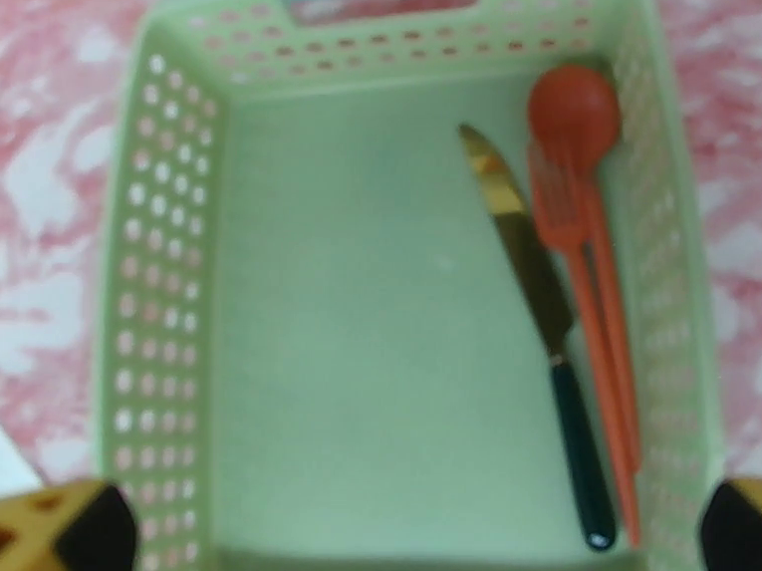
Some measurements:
Direction to move the gold-bladed knife at [534, 287] so it's aligned with the gripper (right/left, image frame)?
=> left
Quick one: in the image, is the orange spoon at [575, 113] right of the green basket at [158, 246] or left of it?
=> right
Which lateral side of the fingertips, as seen in the photo, is the orange fork at [564, 205] on?
=> right
To reach the orange fork at [564, 205], which vertical direction in the picture must the utensils at [602, 347] travel?
=> up
Based on this photo, does the end effector appear left of the utensils at [602, 347]?
=> Yes.
